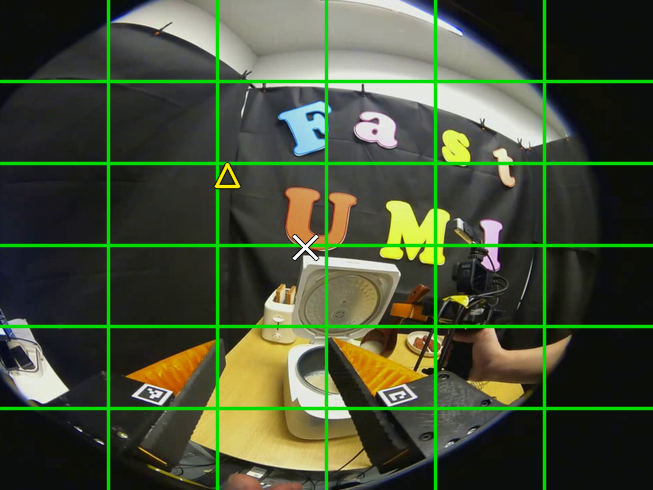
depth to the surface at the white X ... 90.4 centimetres
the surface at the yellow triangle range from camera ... 80.1 centimetres
